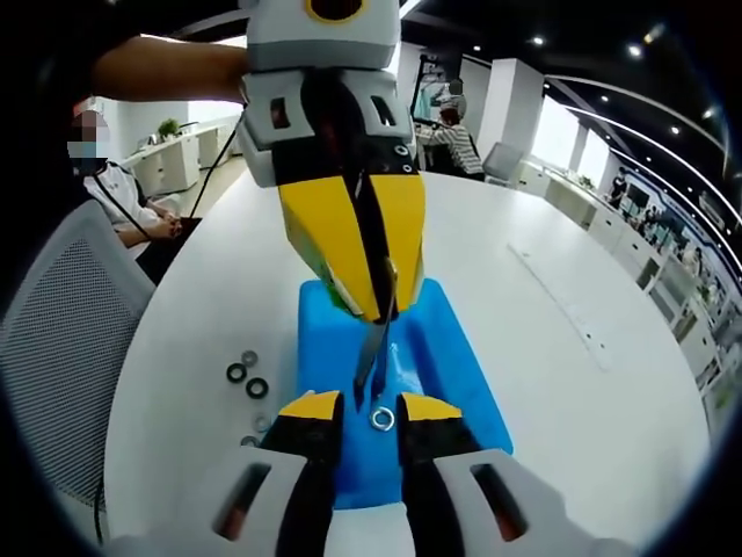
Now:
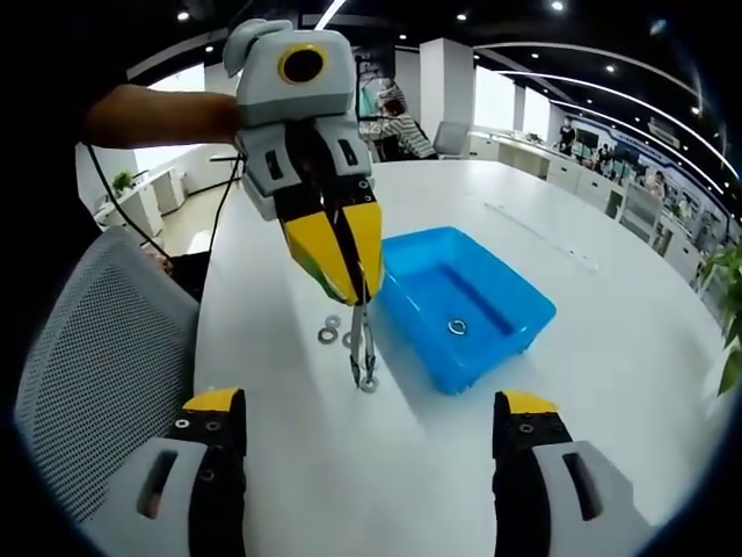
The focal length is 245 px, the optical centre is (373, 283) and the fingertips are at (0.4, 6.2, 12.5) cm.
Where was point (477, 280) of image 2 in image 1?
[439, 359]
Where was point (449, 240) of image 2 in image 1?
[428, 300]
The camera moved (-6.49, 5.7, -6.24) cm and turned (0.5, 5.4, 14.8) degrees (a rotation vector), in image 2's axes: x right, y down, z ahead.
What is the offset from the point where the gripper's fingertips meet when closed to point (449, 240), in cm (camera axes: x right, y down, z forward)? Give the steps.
Match in image 1: (428, 300)
Lens distortion: small
Corrected for the turn = (428, 300) rotated by (-0.5, -5.4, -14.8) degrees = (407, 290)
Parallax in y = 290 - 240 = 50 px
Pixels from centre = 290 - 283 = 7 px
Depth = (focal length * move down - pixels from centre * move ahead) / parallax = (245 * 5.7 - 7 * (-6.24)) / 50 = (1396.5 - (-43.68)) / 50 = 1440.18 / 50 = 28.8 cm
Right of the camera ~ 9.4 cm
Down from the camera ~ -5.2 cm
Offset = (right, down, depth) - fingertips = (9.4, -5.2, 28.8) - (0.4, 6.2, 12.5) = (9.0, -11.4, 16.3) cm
If I closed now, would that point be between the fingertips? no
